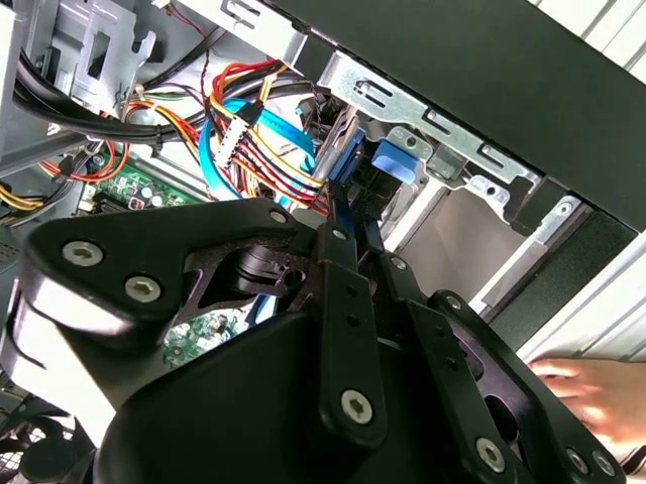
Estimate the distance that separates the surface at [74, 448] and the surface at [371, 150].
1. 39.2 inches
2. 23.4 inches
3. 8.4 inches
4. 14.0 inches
4. 14.0 inches

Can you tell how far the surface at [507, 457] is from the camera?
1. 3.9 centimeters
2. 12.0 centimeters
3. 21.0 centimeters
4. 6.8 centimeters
4. 6.8 centimeters

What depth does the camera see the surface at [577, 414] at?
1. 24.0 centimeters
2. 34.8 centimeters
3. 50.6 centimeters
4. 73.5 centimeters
2. 34.8 centimeters

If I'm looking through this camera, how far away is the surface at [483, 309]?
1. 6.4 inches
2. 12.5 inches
1. 6.4 inches

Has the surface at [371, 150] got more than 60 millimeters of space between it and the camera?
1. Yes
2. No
1. Yes

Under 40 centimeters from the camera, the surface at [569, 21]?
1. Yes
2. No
1. Yes

